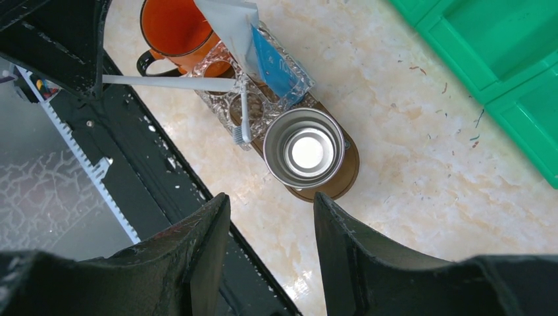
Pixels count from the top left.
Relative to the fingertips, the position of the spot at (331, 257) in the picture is lower.
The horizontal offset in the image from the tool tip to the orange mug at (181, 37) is 122 mm left.
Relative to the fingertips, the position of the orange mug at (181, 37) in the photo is higher.
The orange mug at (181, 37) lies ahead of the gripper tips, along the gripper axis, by 275 mm.
